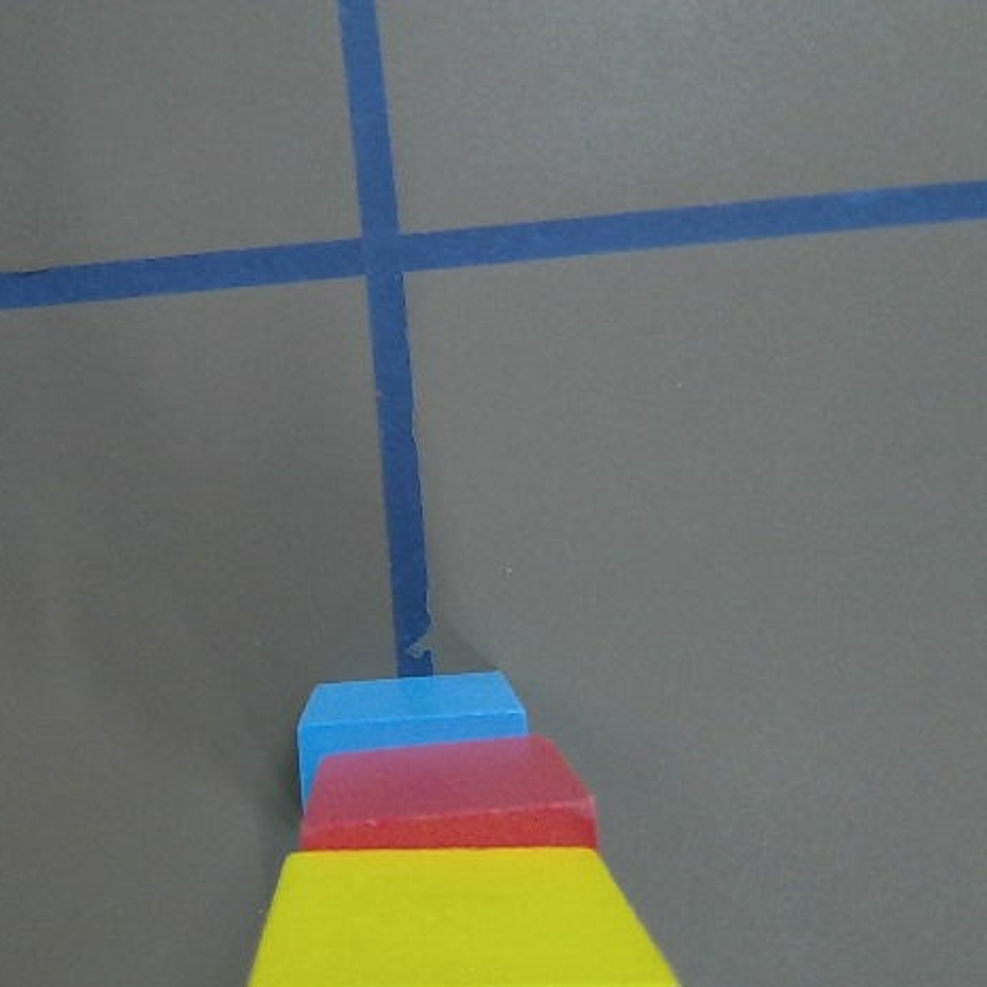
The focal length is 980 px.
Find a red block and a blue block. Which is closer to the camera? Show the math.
Red block: at (487, 790), depth ≈ 17.5 cm
Blue block: at (429, 710), depth ≈ 21.7 cm
Compare the depths: 17.5 < 21.7
Closer: red block
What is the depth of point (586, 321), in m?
0.26
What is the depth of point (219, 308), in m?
0.26
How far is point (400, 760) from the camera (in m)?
0.19
